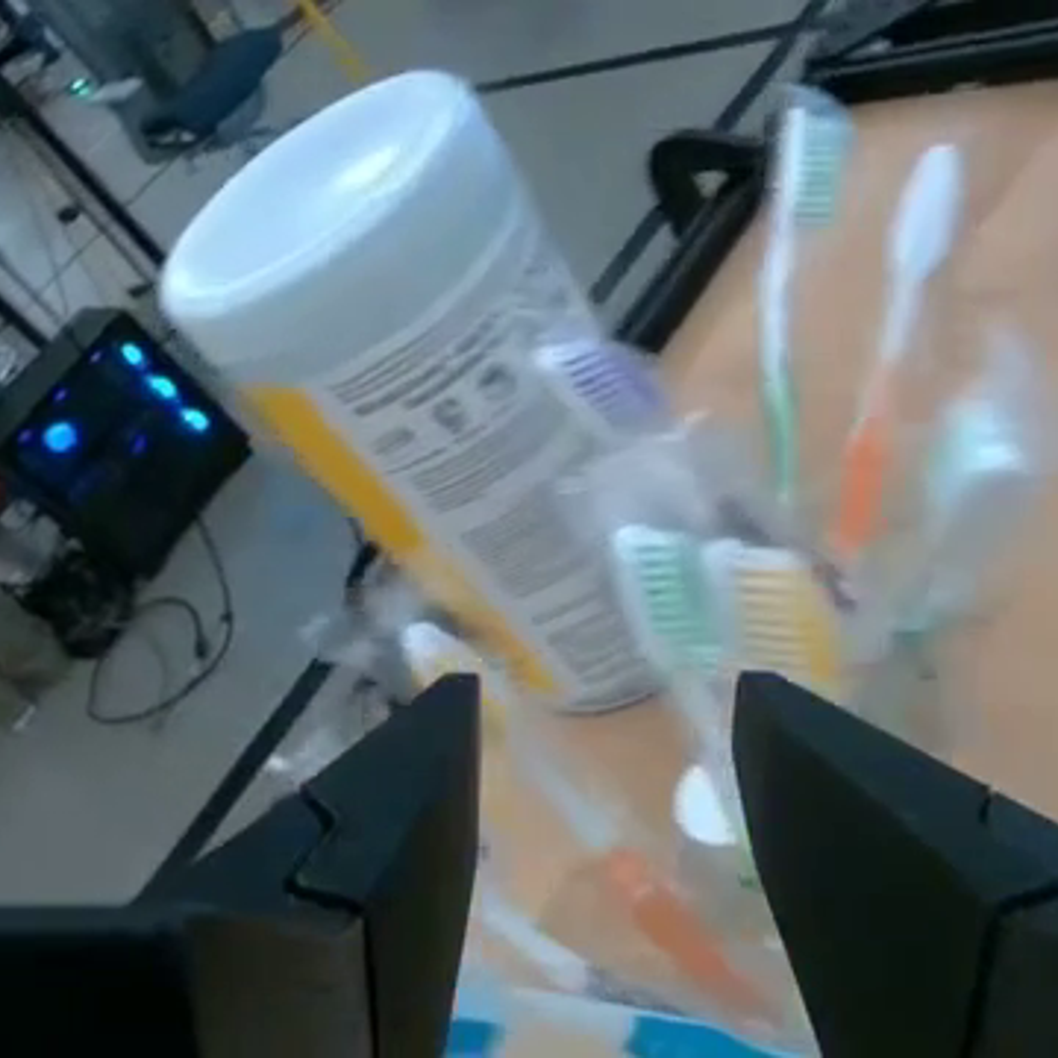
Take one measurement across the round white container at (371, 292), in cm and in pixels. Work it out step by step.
Real size ≈ 9.4 cm
Edge pixels: (353, 510), (586, 304)
Apparent size = sqrt((586 - 353)^2 + (510 - 304)^2) = 311 px
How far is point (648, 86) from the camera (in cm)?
267.9
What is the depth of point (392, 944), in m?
0.066
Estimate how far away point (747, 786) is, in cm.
10.0
